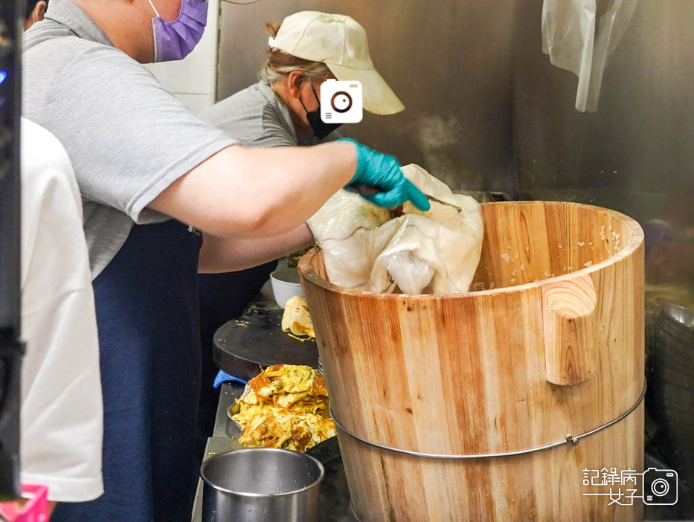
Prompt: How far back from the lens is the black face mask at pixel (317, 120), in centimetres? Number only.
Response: 222.6

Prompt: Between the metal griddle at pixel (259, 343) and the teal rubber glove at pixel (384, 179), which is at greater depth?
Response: metal griddle

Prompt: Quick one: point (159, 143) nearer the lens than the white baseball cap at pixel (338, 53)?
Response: yes

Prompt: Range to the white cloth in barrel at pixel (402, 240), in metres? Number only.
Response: 1.562

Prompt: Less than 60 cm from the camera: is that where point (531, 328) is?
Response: no

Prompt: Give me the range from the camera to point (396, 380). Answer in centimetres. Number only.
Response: 140.7

